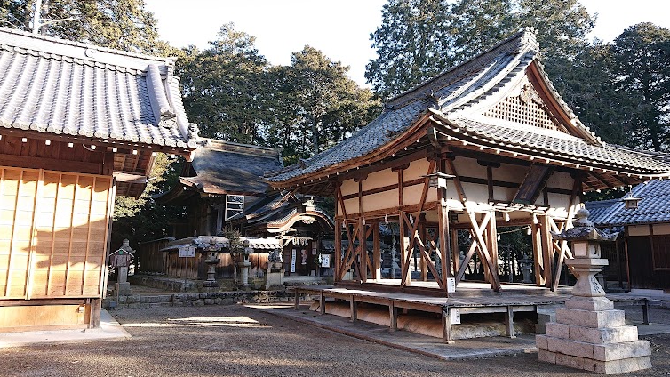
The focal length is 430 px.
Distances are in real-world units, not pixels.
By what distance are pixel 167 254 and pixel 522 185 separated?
21.2 m

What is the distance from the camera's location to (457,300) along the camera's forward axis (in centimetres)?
832

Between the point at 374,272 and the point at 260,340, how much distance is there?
4534mm

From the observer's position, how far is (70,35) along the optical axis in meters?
27.2

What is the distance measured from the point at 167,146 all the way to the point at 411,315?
6.37 metres

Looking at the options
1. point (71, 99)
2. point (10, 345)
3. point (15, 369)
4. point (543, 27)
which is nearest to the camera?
point (15, 369)

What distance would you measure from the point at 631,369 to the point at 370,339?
4358mm

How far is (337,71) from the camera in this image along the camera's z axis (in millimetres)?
42165

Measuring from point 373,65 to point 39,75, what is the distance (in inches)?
1309

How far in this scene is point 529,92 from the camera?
1141 centimetres

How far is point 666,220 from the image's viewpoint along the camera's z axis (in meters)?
16.9

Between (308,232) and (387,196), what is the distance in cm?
1253

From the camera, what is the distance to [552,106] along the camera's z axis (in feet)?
38.3

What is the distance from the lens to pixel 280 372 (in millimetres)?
6133

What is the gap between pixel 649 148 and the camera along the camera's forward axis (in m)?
31.8

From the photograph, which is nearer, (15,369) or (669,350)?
(15,369)

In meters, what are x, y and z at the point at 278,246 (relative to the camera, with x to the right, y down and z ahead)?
(-2.78, 2.87, 21.23)

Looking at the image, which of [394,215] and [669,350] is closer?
[669,350]

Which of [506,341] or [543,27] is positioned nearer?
[506,341]

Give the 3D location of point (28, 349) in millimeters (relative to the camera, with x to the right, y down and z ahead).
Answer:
(-4897, 2580, 6953)

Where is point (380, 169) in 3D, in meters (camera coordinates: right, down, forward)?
(1.21, -0.50, 11.31)

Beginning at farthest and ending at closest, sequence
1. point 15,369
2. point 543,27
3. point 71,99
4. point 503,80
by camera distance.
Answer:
1. point 543,27
2. point 503,80
3. point 71,99
4. point 15,369

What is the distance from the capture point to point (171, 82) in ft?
35.6
